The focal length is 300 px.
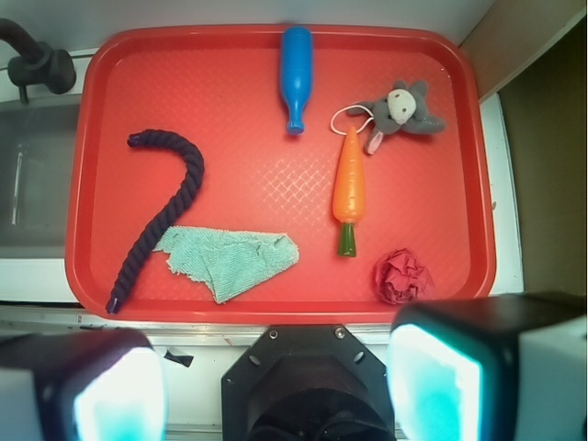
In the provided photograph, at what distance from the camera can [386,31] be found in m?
0.30

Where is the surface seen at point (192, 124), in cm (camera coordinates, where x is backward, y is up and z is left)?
(-29.9, 10.0, 8.7)

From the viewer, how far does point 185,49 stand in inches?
12.13

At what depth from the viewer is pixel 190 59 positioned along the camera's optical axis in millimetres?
307

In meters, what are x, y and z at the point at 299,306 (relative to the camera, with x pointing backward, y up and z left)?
(-0.272, -0.073, -0.019)

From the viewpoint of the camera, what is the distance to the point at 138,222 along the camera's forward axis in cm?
28.7

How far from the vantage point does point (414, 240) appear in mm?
289

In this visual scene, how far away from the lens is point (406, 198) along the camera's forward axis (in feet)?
0.96

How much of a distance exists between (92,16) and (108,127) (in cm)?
11.5

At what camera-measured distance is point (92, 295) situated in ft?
0.87

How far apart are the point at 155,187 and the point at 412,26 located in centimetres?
30.9

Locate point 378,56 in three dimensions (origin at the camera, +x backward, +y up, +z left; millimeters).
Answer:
(-310, 177, -105)

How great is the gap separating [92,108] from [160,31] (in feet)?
0.35

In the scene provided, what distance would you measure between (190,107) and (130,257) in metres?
0.16

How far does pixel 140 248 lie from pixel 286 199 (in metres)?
0.14

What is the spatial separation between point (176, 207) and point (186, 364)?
0.14 metres

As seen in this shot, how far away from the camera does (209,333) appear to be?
274 mm

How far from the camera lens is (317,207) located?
0.955 feet
